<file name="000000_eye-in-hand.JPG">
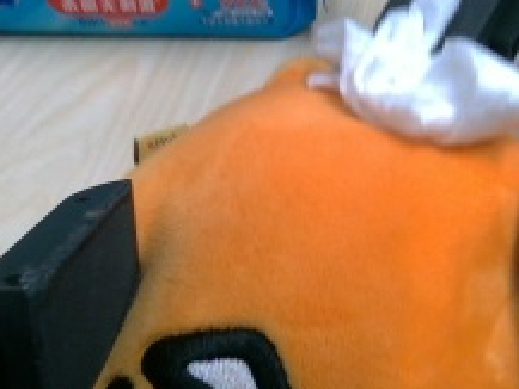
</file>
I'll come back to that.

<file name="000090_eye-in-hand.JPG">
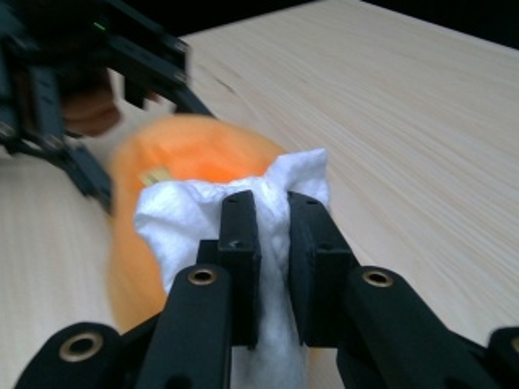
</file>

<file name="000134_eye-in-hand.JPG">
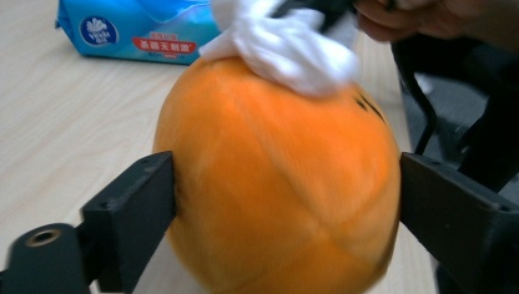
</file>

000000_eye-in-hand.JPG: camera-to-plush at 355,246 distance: 87mm.
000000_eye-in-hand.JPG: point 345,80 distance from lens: 111mm.
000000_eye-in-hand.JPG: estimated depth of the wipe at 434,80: 106mm.
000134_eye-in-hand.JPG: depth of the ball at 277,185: 69mm.
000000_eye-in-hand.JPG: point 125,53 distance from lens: 276mm.
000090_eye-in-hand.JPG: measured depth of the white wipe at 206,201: 93mm.
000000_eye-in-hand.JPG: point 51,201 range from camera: 212mm.
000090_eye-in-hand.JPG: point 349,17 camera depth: 569mm.
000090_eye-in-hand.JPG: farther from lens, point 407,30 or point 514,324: Point 407,30.
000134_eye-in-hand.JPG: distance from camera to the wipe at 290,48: 86mm.
